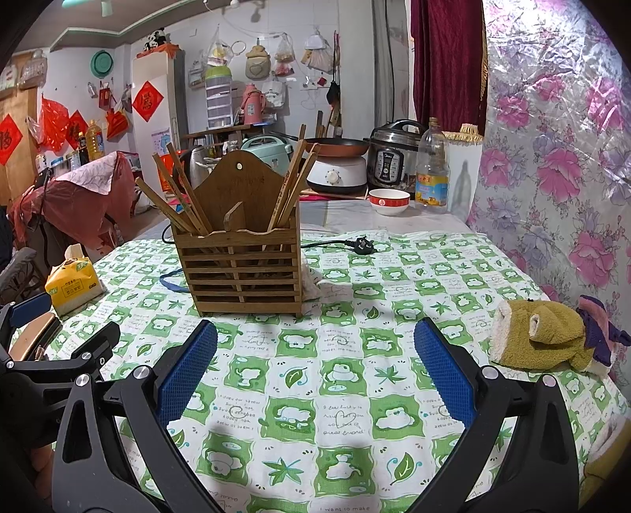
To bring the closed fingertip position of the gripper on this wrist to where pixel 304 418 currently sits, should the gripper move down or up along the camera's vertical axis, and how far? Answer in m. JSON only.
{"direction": "down", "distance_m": 0.102}

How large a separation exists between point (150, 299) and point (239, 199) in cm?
21.7

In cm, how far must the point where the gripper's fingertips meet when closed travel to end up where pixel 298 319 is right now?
16.7

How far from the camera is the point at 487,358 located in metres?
0.199

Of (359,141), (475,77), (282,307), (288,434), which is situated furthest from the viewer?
(359,141)

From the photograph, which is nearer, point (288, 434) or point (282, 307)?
point (288, 434)

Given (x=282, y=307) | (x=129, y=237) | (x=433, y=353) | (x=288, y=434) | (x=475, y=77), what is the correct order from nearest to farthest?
(x=433, y=353) < (x=288, y=434) < (x=282, y=307) < (x=475, y=77) < (x=129, y=237)

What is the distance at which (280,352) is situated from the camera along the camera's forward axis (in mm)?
240

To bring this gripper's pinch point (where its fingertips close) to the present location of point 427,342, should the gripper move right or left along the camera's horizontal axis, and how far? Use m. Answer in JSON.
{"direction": "right", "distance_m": 0.048}

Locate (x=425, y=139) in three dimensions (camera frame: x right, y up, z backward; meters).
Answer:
(0.332, 0.341, -0.622)

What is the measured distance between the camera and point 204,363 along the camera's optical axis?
0.091 m

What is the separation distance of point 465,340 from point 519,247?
1.268 feet

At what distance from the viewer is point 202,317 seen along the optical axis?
29.0cm

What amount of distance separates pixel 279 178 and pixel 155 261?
348 mm

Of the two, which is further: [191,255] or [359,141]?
[359,141]

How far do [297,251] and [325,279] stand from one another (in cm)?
11.8

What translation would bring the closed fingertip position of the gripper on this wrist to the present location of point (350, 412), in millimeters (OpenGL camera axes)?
(28, -98, -42)

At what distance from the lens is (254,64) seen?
68.41 inches

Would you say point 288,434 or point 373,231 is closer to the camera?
point 288,434

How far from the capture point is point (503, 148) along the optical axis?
1.360ft

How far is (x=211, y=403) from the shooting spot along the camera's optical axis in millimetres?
177

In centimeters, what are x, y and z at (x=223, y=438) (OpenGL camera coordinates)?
(-7.7, -15.3, -14.6)

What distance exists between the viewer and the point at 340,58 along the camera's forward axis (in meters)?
1.623

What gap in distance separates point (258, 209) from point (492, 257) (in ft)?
1.444

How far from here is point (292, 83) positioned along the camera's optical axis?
1899mm

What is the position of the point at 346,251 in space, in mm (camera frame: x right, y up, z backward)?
(56, 3, -444)

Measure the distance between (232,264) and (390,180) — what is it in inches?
27.24
